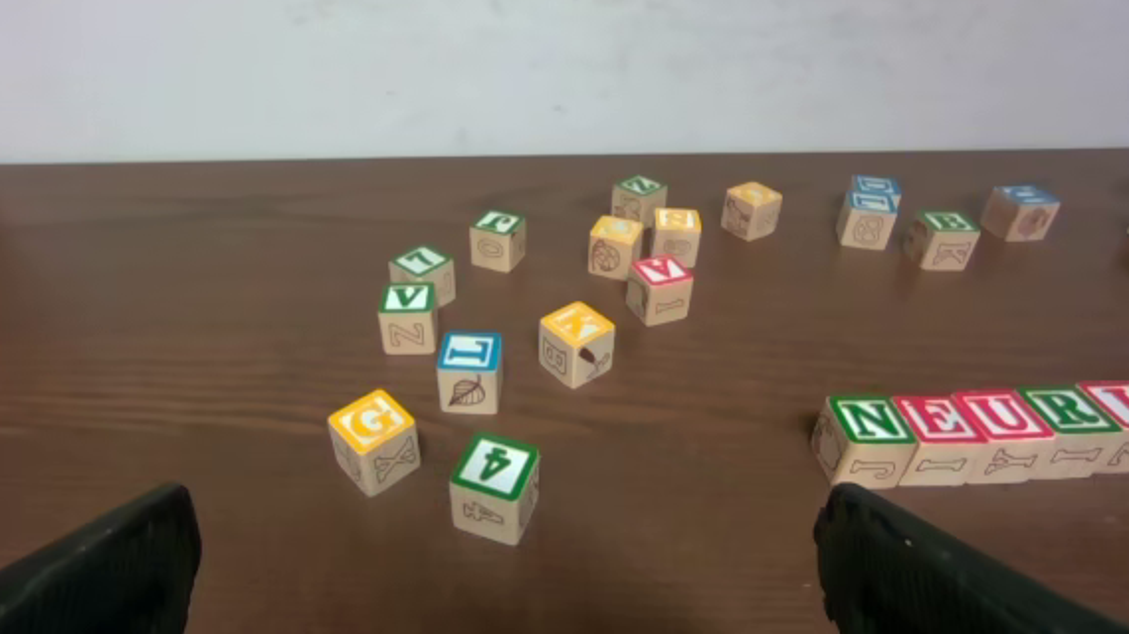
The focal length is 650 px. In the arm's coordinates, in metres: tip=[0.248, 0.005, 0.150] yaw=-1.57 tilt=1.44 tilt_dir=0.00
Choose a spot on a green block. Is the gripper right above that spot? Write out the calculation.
Green block: at (874, 422)
Going straight down, the gripper lands: below the image
Error right in the image ≈ 0.164 m
Error up in the image ≈ 0.144 m
Image right, in the arm's axes = (cos(yaw), sin(yaw)) = (cos(-1.57), sin(-1.57)) = (0.001, -1.000)
Image up, in the arm's axes = (-sin(yaw), cos(yaw)) = (1.000, 0.001)
Move = error right × image right + error up × image up = 0.164 × (0.001, -1.000) + 0.144 × (1.000, 0.001) = (0.144, -0.164) m
Target = tip + move = (0.248, 0.005) + (0.144, -0.164) = (0.392, -0.159) m
Distance to move = √(0.144² + (-0.164)²) = 0.218 m
Lined up (within 0.02 m)? 0.218 ≥ 0.02, so no
